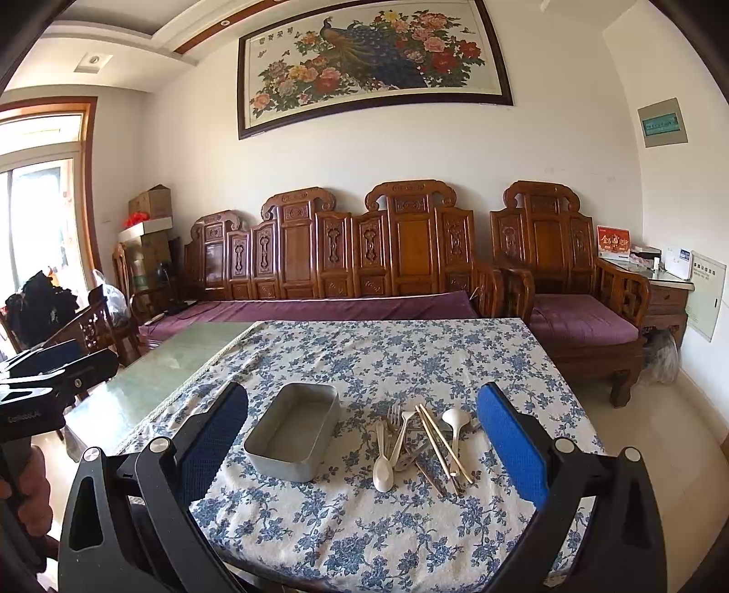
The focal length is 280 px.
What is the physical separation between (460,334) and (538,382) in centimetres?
31.8

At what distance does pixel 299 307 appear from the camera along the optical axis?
1.54m

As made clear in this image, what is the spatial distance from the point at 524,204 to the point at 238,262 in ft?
6.19

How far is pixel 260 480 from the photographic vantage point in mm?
382

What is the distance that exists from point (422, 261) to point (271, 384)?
1.13 meters

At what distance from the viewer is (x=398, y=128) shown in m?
1.41

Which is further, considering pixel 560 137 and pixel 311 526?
pixel 560 137

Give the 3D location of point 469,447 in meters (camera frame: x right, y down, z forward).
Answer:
(0.184, 0.241, 0.416)

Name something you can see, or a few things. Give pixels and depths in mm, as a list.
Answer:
- empty grey metal tray (294,431): 497 mm

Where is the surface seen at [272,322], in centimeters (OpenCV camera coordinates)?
(-34.8, 5.6, 104.7)

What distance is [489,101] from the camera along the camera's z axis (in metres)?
1.20

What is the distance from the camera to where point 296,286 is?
172.5 centimetres

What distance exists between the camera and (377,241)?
158.1 cm

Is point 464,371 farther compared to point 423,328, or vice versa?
point 423,328

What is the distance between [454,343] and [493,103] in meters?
1.47

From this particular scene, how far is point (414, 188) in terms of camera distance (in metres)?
1.47

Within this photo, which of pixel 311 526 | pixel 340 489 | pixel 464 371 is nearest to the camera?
pixel 311 526

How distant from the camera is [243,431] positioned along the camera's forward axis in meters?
0.50
